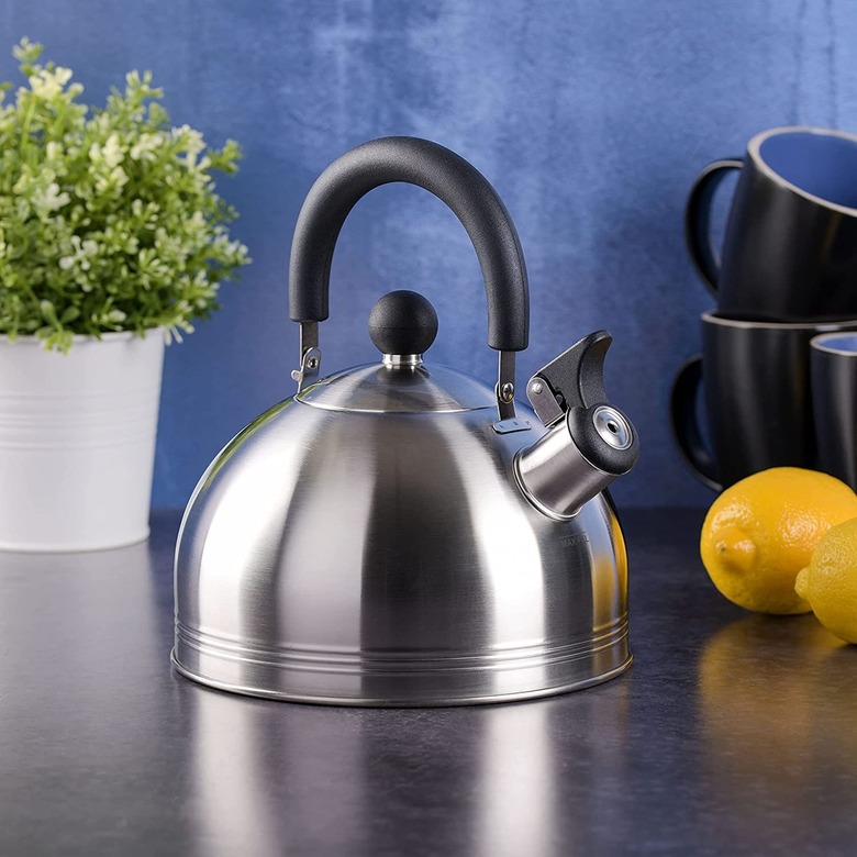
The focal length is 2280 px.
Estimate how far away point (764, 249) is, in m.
1.317
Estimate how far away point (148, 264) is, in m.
1.287
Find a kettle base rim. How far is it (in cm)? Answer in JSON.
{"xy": [437, 693], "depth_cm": 97.1}
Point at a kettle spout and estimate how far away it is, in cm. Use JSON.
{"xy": [574, 432], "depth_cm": 96.4}
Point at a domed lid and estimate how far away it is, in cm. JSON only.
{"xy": [400, 369], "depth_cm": 102.5}
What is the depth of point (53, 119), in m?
1.333
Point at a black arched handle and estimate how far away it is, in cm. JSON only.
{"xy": [443, 186], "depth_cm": 99.2}
